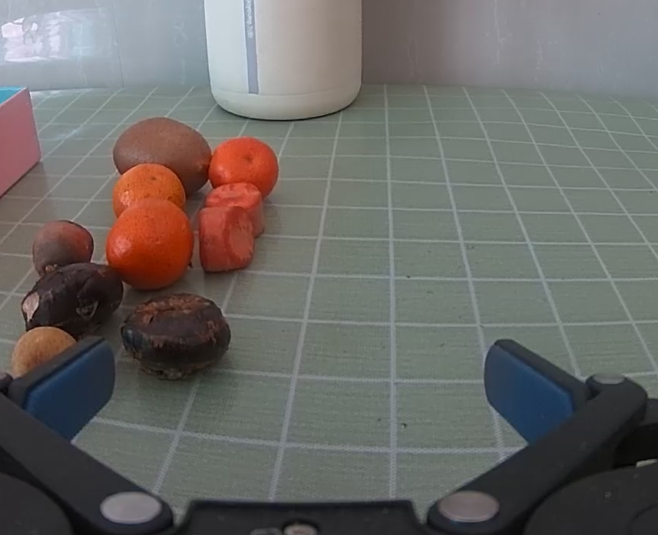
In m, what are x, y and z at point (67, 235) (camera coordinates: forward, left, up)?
(0.246, 0.121, 0.013)

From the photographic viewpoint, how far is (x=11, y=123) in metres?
0.335

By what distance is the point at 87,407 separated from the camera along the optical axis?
0.111m

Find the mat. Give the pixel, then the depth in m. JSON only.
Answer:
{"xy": [546, 226], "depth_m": 0.302}

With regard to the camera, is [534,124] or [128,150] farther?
[534,124]

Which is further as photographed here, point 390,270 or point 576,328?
point 390,270

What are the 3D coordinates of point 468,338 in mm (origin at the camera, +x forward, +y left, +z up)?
(230, -57, -30)

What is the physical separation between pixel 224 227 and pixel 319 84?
0.209 meters

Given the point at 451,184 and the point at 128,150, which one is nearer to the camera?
the point at 128,150

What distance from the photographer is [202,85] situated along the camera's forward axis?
524 mm

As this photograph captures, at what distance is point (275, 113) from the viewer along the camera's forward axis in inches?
16.78

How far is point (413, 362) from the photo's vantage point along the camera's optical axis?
0.219m

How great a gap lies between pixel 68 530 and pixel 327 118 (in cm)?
41.3

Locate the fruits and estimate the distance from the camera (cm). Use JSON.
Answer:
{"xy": [150, 245], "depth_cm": 23.5}

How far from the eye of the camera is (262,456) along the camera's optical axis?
0.182 meters

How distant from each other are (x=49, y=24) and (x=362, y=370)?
0.541 m

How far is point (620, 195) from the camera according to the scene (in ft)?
1.083

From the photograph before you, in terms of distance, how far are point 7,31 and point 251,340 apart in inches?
21.36

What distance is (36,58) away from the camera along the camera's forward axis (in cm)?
55.6
